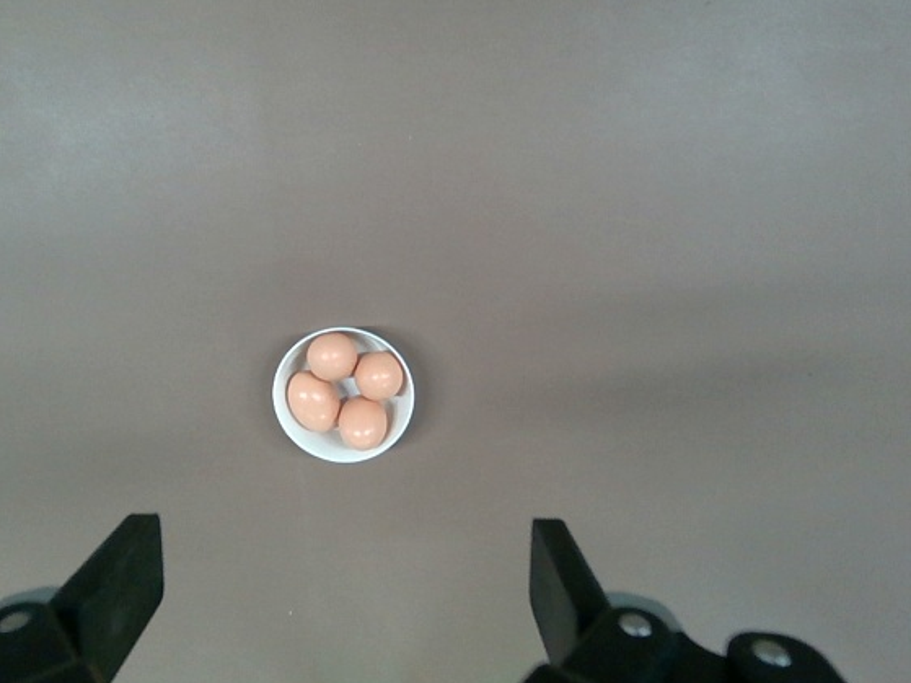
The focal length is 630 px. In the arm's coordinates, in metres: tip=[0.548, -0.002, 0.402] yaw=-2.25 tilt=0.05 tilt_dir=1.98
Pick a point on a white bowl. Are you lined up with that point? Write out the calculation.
White bowl: at (321, 445)
Spot straight below the gripper: (386, 297)
Gap right in the image ~ -0.056 m
Gap up in the image ~ -0.123 m
Image right, in the arm's axes = (cos(yaw), sin(yaw)) = (cos(-2.25), sin(-2.25)) = (-0.628, -0.778)
Image up, in the arm's axes = (-sin(yaw), cos(yaw)) = (0.778, -0.628)
Move = gap right * image right + gap up * image up = -0.056 * (-0.628, -0.778) + (-0.123) * (0.778, -0.628) = (-0.061, 0.121) m
New position = tip + move = (0.548, -0.002) + (-0.061, 0.121) = (0.487, 0.119) m
Length of the move = sqrt((-0.061)**2 + 0.121**2) = 0.136 m
Lined up (within 0.02 m)? 0.136 >= 0.02, so no
